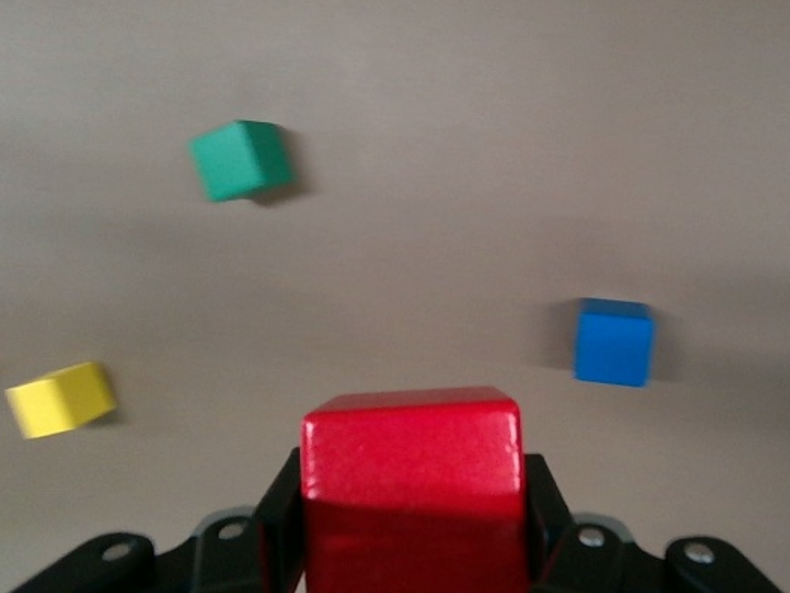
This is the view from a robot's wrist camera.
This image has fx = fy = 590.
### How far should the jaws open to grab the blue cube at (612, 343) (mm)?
It's about 53 millimeters across.

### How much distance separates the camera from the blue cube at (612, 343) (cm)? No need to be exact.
The blue cube at (612, 343) sits about 40 centimeters away.

